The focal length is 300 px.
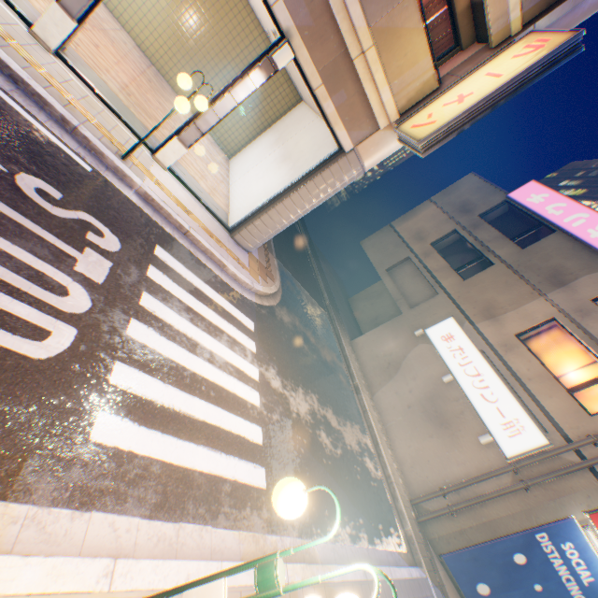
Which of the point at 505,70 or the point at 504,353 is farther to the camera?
the point at 504,353

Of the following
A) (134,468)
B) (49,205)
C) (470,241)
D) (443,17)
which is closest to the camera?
(134,468)

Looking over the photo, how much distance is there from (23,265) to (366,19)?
791cm

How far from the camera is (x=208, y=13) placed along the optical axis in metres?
11.4

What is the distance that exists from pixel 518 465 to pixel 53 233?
45.9ft

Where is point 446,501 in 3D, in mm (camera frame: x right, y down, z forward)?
(5349, 7352, 10867)

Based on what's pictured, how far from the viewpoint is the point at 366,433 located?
1172cm

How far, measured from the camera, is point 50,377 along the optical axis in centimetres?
326

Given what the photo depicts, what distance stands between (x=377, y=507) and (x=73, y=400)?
898 cm

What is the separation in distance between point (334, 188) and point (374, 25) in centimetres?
368

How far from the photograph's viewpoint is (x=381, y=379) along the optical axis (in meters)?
14.9

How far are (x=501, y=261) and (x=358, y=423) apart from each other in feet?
36.0

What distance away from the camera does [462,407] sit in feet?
40.3

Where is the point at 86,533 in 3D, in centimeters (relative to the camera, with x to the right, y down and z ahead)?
(-200, 221, 282)

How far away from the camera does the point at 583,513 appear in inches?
363

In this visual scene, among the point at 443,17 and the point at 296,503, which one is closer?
the point at 296,503

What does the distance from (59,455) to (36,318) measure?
156cm

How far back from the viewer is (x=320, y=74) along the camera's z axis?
280 inches

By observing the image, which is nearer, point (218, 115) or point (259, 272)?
point (218, 115)

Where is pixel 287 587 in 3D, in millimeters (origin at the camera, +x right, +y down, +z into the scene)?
(-79, 1945, 2018)

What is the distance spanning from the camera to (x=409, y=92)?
7.50 m

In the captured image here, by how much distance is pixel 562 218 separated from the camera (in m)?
14.3

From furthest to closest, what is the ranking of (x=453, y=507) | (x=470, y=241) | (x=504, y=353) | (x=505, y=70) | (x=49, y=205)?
(x=470, y=241) → (x=504, y=353) → (x=453, y=507) → (x=505, y=70) → (x=49, y=205)
